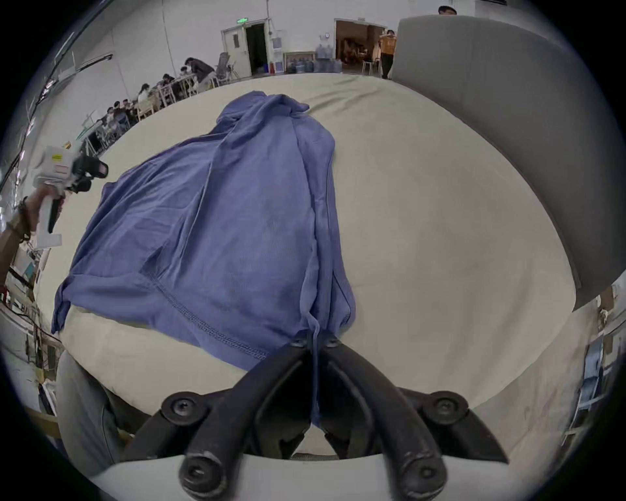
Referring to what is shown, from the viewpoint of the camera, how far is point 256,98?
1.127 feet

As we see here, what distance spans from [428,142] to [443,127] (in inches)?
7.33

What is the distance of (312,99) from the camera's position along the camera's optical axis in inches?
15.73

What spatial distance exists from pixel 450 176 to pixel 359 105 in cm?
32.2

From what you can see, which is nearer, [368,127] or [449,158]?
[449,158]

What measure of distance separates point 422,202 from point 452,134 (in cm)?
36.1

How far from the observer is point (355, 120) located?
313 millimetres

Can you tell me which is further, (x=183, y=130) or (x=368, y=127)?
(x=183, y=130)

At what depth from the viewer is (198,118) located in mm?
400

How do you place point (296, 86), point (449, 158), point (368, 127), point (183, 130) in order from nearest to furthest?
point (449, 158) → point (368, 127) → point (183, 130) → point (296, 86)

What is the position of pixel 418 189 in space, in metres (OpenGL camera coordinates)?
(0.133, 0.077, -0.202)

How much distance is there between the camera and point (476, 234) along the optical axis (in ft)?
0.559

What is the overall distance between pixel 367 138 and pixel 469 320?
0.992 feet

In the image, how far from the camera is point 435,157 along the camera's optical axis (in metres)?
0.250

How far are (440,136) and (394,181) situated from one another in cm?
27.2

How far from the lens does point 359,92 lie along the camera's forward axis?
46.7cm

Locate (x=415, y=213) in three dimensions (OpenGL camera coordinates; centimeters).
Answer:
(11.4, 4.1, -18.3)

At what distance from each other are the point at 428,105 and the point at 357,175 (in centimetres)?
64.8

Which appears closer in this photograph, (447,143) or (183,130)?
(447,143)

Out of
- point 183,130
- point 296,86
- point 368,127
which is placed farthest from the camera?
point 296,86

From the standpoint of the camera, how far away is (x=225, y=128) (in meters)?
0.320

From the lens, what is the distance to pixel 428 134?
0.302 metres

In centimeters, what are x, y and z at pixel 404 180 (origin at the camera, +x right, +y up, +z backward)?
(11.9, 9.1, -21.1)
